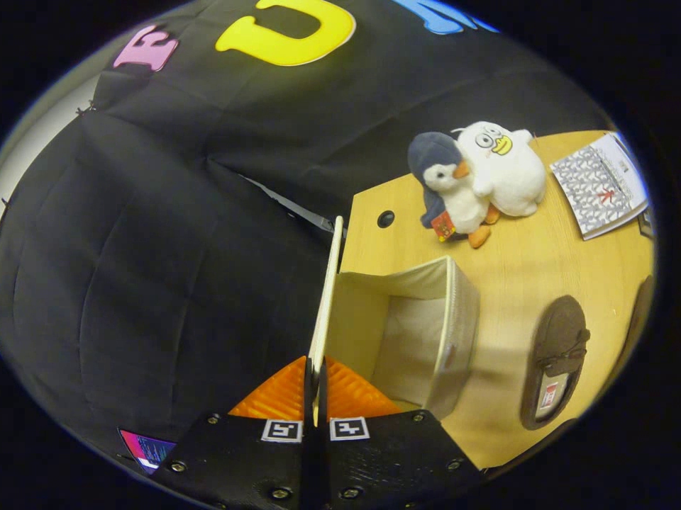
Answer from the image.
Along the viewing direction, how far away is the penguin at (447,188) in cm? -> Roughly 31.9 cm
Where along the depth axis is the storage box at (422,333), counting from the camera in cm? -> Roughly 40.2 cm
When you look at this picture and think about how far things are from the camera, which would you say is nearer, the spot at pixel (489,286) or the spot at pixel (305,202)? -> The spot at pixel (489,286)
Does the spot at pixel (470,317) appear closer to the camera than the spot at pixel (192,316) in this picture? (Y/N) -> Y
